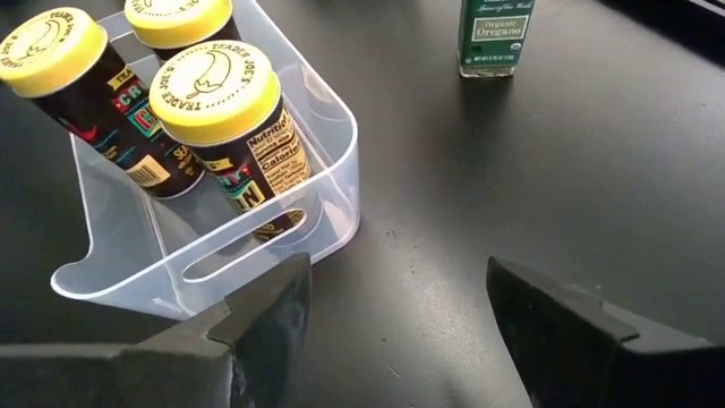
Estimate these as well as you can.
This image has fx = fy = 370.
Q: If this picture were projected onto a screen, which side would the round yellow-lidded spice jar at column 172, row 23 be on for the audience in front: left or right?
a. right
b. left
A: b.
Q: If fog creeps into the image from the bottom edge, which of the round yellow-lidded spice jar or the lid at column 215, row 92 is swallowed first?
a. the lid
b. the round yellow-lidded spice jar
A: a.
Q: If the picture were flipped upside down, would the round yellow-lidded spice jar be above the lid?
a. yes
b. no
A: b.
